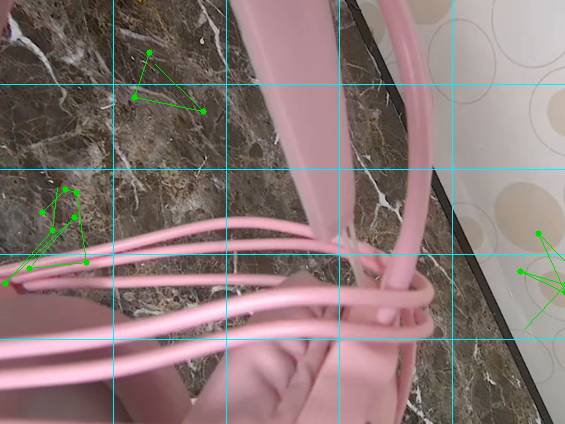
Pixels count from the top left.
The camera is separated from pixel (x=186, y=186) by 0.465 m.
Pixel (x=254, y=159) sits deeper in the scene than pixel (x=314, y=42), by 0.391 m.
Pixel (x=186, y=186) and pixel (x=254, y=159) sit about 0.078 m from each other.
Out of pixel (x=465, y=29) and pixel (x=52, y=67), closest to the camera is pixel (x=52, y=67).
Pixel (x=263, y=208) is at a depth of 0.493 m.
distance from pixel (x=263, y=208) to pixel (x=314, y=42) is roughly 0.386 m
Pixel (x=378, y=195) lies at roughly 0.559 m from the camera.
